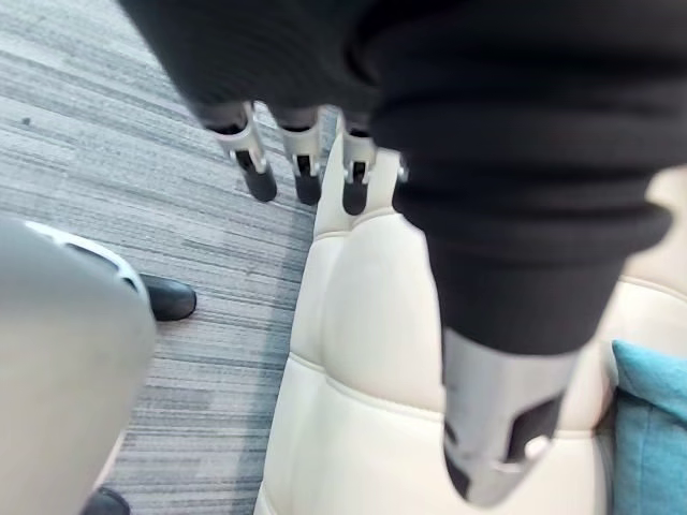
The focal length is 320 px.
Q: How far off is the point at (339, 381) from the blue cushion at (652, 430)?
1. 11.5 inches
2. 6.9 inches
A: 1
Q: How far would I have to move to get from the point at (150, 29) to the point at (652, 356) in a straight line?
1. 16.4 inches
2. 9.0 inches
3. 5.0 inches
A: 1
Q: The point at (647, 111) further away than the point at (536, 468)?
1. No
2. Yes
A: 1
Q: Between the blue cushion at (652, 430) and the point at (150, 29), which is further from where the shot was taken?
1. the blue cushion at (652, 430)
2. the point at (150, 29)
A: 1
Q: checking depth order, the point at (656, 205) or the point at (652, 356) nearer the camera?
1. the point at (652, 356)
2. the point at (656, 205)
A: 2
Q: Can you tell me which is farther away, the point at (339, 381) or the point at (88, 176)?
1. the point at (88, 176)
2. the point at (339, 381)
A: 1
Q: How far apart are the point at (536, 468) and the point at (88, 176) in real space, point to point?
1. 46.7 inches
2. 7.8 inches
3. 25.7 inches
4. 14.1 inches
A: 3
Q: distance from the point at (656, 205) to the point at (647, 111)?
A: 0.6 inches
